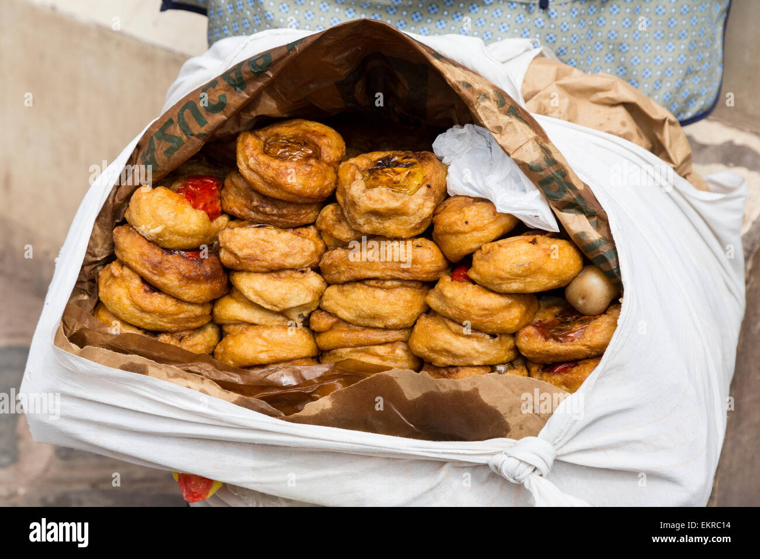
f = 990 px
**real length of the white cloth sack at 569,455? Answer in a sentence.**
Tip to tip, the white cloth sack at 569,455 measures about 51.8 cm.

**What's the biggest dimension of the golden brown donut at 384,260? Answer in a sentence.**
The estimated length of the golden brown donut at 384,260 is 9.3 cm.

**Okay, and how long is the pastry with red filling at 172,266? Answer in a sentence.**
Lengthwise, the pastry with red filling at 172,266 comes in at around 9.3 cm.

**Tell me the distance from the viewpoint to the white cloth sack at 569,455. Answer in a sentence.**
From where the picture was taken, the white cloth sack at 569,455 is about 69.3 cm away.

